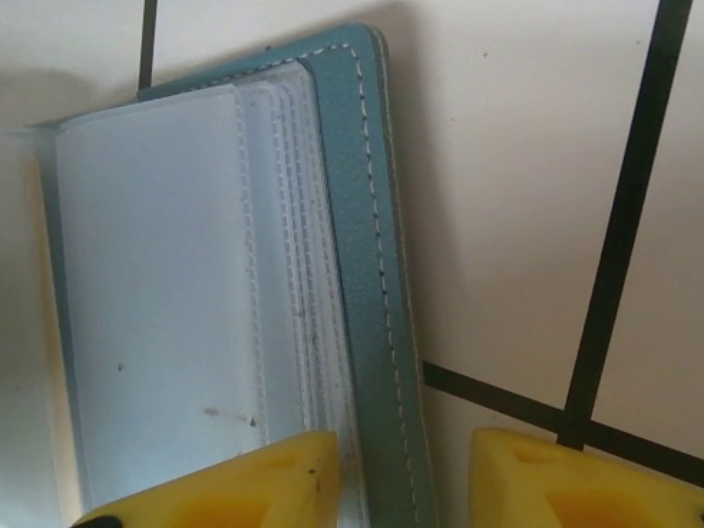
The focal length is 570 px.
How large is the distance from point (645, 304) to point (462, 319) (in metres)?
0.03

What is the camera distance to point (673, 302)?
2.87 inches

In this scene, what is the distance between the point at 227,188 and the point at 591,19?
6.3 centimetres

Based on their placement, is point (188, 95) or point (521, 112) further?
point (188, 95)

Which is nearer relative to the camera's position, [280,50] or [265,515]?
[265,515]

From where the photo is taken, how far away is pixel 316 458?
8.0 cm

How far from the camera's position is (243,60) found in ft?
0.33

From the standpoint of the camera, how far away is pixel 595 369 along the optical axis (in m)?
0.08

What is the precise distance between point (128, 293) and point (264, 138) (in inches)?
1.96

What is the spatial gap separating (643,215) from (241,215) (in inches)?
2.49

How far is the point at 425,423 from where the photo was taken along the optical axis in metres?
0.09

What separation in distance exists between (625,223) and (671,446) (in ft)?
0.10

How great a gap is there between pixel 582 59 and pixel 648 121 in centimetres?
1.2

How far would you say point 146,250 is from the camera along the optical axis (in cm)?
11.4

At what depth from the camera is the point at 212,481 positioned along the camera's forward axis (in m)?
0.07

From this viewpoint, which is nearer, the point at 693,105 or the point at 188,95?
the point at 693,105

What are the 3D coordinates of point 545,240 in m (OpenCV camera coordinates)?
(0.028, -0.003, 0.081)

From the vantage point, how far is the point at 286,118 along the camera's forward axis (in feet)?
0.30

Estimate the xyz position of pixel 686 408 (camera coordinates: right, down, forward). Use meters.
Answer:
(0.045, 0.020, 0.074)

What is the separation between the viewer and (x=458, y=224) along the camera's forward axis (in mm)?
88

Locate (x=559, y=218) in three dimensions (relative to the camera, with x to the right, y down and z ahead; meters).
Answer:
(0.030, -0.007, 0.079)
